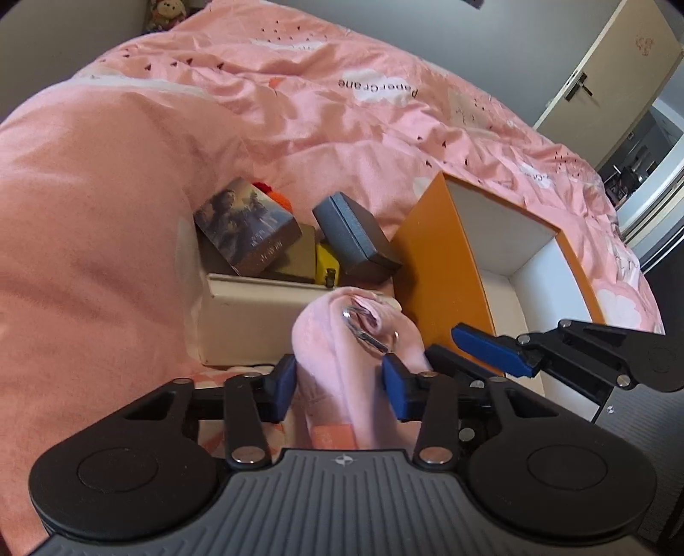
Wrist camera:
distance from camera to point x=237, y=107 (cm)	33.7
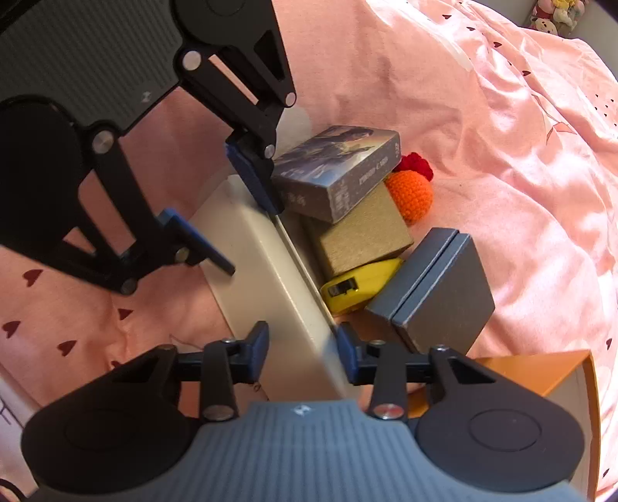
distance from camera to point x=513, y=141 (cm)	21.7
